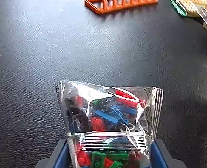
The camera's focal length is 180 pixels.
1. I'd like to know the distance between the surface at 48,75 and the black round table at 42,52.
39 mm.
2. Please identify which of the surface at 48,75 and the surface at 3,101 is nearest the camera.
The surface at 3,101.
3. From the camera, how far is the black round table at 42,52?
212 mm.
